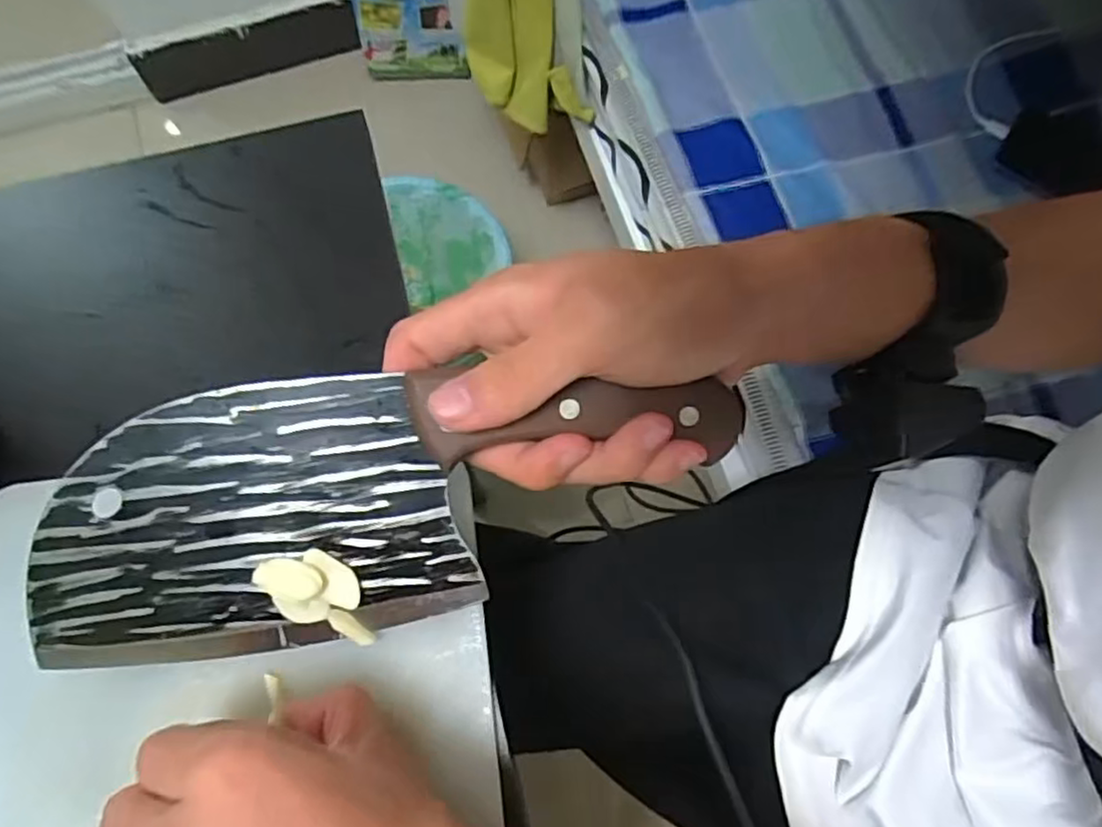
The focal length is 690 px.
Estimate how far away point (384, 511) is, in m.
0.226
